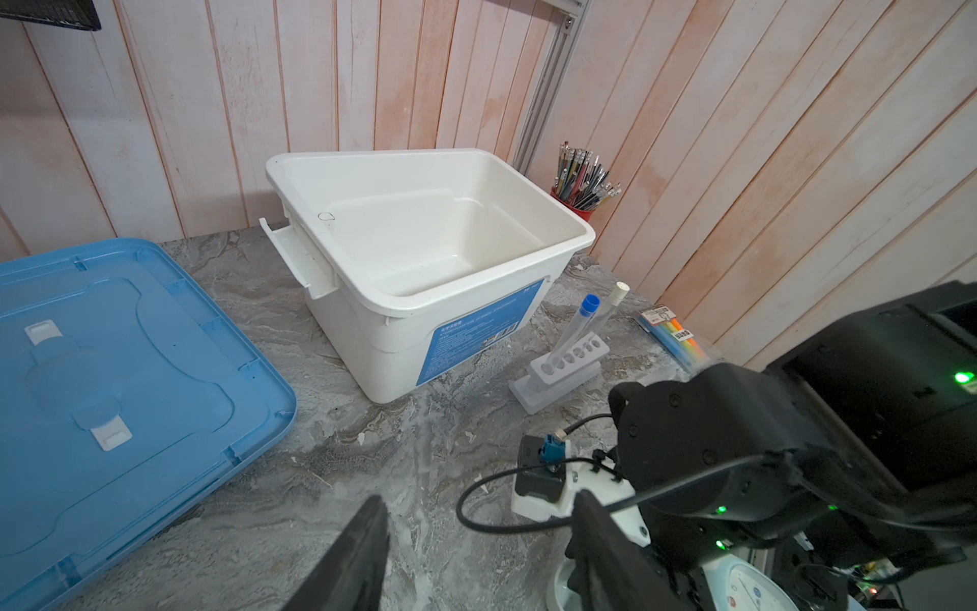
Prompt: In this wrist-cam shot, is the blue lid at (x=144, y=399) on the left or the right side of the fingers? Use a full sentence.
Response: Relative to the gripper, the blue lid at (x=144, y=399) is on the left.

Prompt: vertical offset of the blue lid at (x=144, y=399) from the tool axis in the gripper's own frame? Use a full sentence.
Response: The up/down offset of the blue lid at (x=144, y=399) from the tool axis, in the tool frame, is 118 mm down.

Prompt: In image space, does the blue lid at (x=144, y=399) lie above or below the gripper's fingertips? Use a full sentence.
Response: In the 2D image, the blue lid at (x=144, y=399) is above the gripper's fingertips.

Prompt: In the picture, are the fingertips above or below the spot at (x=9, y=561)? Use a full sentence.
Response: The fingertips appear above the spot at (x=9, y=561) in the picture.

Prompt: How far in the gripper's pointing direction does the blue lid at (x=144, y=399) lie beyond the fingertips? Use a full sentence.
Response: The remaining forward travel before the fingers are even with the blue lid at (x=144, y=399) is 191 mm.

